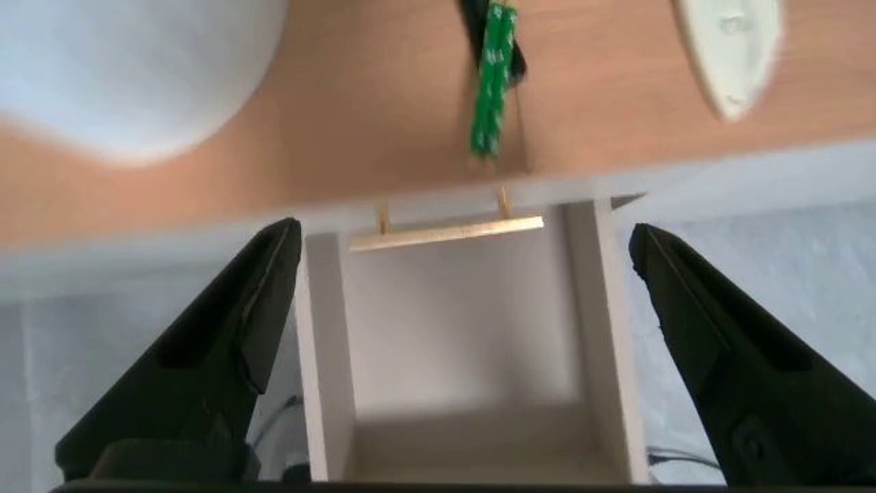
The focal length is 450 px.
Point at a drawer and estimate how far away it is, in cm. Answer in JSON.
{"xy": [467, 337], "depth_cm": 60.3}
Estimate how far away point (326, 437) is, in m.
0.474
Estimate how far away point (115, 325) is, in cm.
100.1
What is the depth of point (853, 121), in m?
0.197
